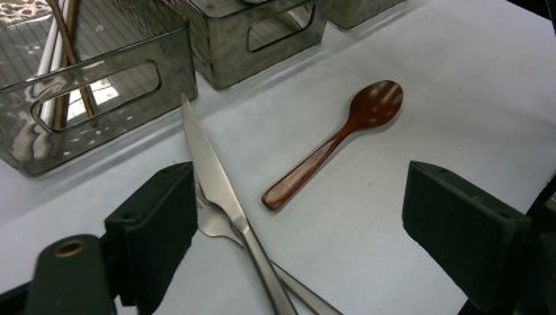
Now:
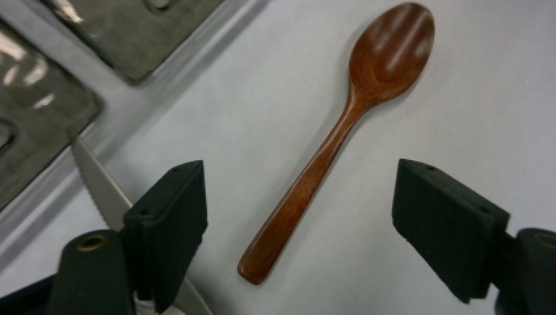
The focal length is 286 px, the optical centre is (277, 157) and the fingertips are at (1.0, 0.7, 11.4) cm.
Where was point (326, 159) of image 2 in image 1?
[328, 151]
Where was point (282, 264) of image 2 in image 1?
[291, 205]
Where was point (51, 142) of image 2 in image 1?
[171, 101]
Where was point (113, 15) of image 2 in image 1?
[232, 45]
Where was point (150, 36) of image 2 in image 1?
[241, 63]
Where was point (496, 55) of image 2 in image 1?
[442, 120]
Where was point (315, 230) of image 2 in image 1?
[316, 190]
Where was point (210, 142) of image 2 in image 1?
[257, 128]
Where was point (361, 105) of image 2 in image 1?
[355, 125]
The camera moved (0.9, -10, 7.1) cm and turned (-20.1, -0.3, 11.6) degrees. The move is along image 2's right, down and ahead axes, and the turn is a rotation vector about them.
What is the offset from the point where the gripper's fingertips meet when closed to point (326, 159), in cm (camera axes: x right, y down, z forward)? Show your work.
Same point in image 1: (328, 151)
Lens distortion: small
Corrected for the turn = (328, 151) rotated by (20.1, 0.3, -11.6) degrees = (320, 35)
Shift in y = 35 − 159 = -124 px
Pixels from centre = 35 − 157 = -122 px
Depth = (focal length × move down − pixels from centre × move ahead) / shift = (286 × (-10) − (-122) × 7.1) / (-124) = (-2860 − (-866.2)) / (-124) = -1993.8 / (-124) = 16.1 cm
Right of the camera = (x − centre x) × depth / focal length = (326 − 277) × 16.1 / 286 = 2.8 cm
Down from the camera = (y − centre y) × depth / focal length = (159 − 157) × 16.1 / 286 = 0.1 cm
Offset = (right, down, depth) − fingertips = (2.8, 0.1, 16.1) − (1.0, 0.7, 11.4) = (1.8, -0.6, 4.7) cm
Between the fingers? no
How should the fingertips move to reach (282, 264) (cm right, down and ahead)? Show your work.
Same point in image 1: (291, 205)
Lens distortion: small
Corrected for the turn = (291, 205) rotated by (20.1, 0.3, -11.6) degrees = (292, 100)
Shift in y = 100 − 264 = -164 px
Pixels from centre = 100 − 157 = -57 px
Depth = (focal length × move down − pixels from centre × move ahead) / shift = (286 × (-10) − (-57) × 7.1) / (-164) = (-2860 − (-404.7)) / (-164) = -2455.3 / (-164) = 15.0 cm
Right of the camera = (x − centre x) × depth / focal length = (282 − 277) × 15.0 / 286 = 0.3 cm
Down from the camera = (y − centre y) × depth / focal length = (264 − 157) × 15.0 / 286 = 5.6 cm
Offset = (right, down, depth) − fingertips = (0.3, 5.6, 15.0) − (1.0, 0.7, 11.4) = (-0.7, 4.9, 3.6) cm
Between the fingers? no
